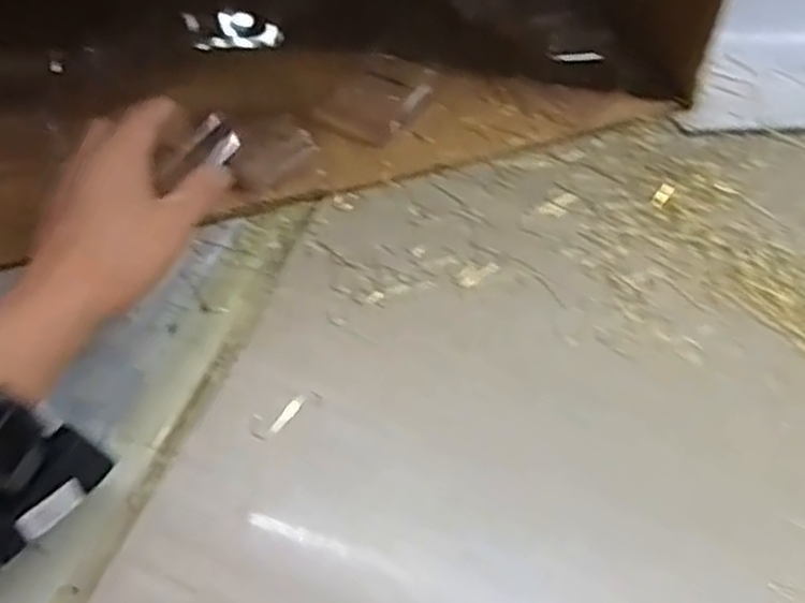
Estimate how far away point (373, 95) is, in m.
0.597
